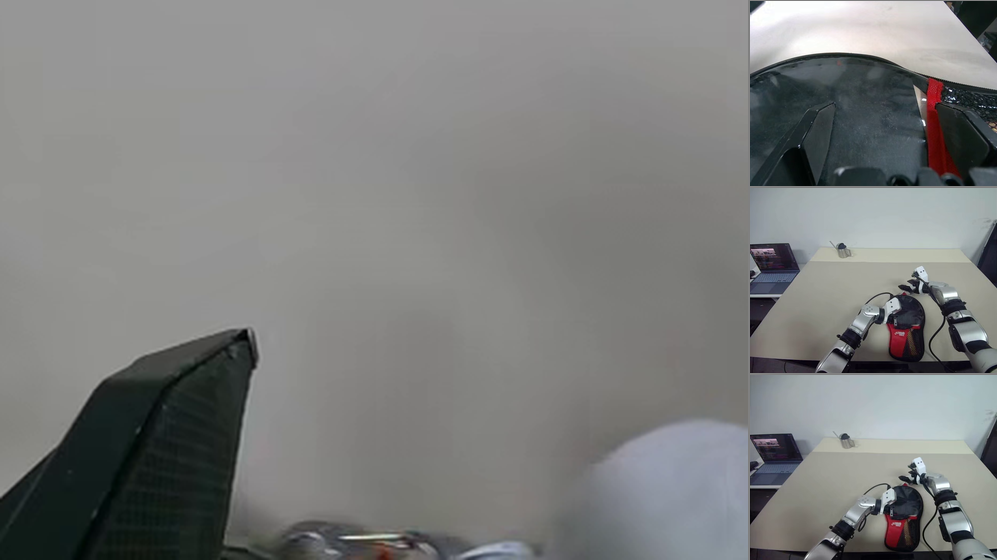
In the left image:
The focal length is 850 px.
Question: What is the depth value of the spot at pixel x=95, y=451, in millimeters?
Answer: Around 71 millimeters

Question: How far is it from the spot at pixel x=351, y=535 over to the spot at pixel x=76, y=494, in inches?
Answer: Around 3.7 inches

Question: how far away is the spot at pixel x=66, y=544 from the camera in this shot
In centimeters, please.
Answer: Around 6.3 centimeters

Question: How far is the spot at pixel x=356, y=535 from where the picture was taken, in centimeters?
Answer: Around 15.2 centimeters

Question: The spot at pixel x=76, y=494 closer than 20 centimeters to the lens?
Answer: Yes

